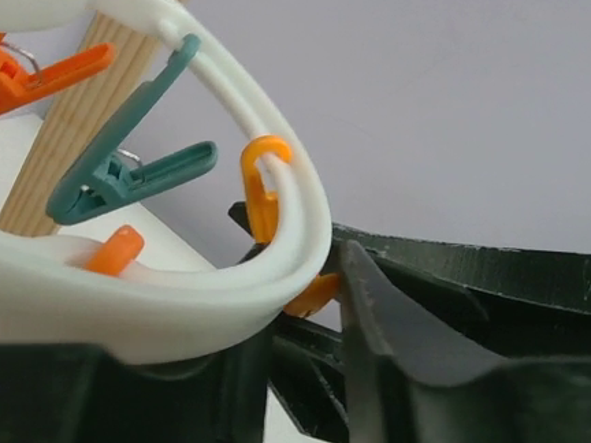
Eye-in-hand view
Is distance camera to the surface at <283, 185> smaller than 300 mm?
Yes.

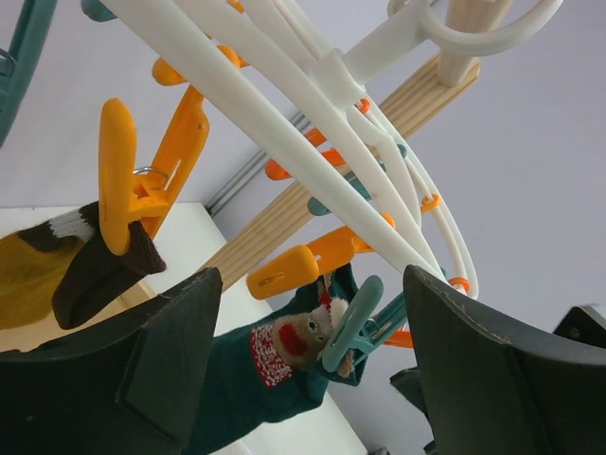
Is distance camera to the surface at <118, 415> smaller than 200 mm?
Yes.

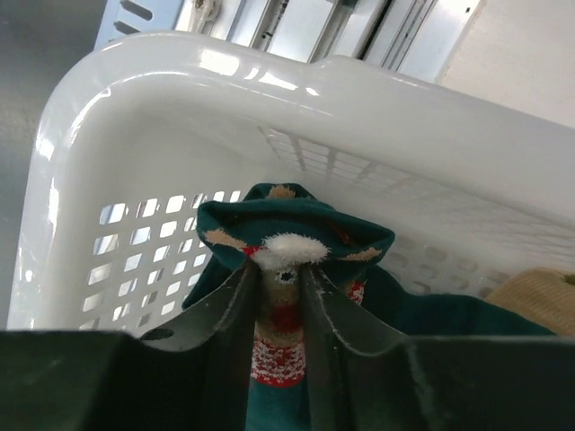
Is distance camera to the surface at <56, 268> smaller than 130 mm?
Yes.

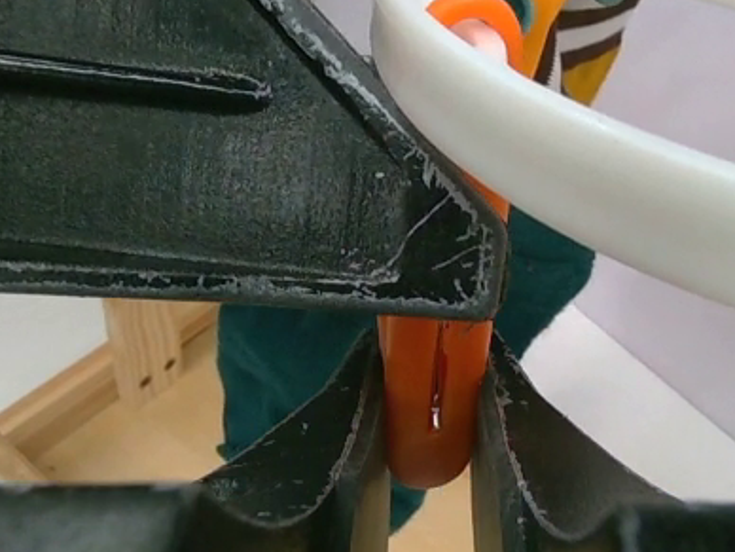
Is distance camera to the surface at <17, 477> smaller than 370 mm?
No.

